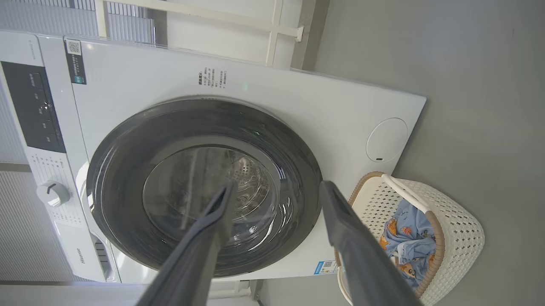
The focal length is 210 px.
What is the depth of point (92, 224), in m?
0.43
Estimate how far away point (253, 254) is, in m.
0.52
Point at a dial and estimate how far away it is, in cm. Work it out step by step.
Position in the image: (53, 194)
Opposite edges: (47, 181), (60, 205)
Span in pixels = sqrt((60 - 47)**2 + (205 - 181)**2) = 27 px
Actual span ~ 5.1 cm
Depth = focal length * actual span / span in pixels = 210 * 5.1 / 27 = 39.7 cm
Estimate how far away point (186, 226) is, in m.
0.50
